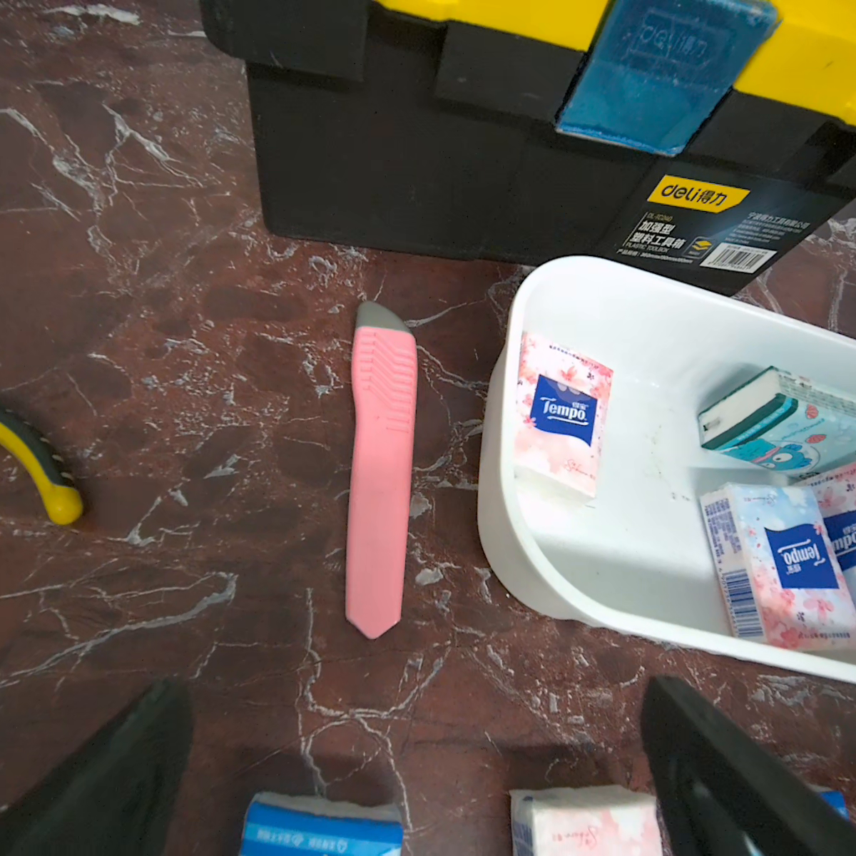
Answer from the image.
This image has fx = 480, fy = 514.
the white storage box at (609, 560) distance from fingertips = 17.8 cm.
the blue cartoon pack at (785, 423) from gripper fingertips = 25.4 cm.
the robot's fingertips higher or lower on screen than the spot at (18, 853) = Higher.
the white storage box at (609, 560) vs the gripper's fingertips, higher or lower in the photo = Higher.
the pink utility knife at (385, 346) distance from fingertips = 18.0 cm.
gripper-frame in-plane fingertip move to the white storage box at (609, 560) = Right 9.9 cm / down 7.9 cm.
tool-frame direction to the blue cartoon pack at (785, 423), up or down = Down.
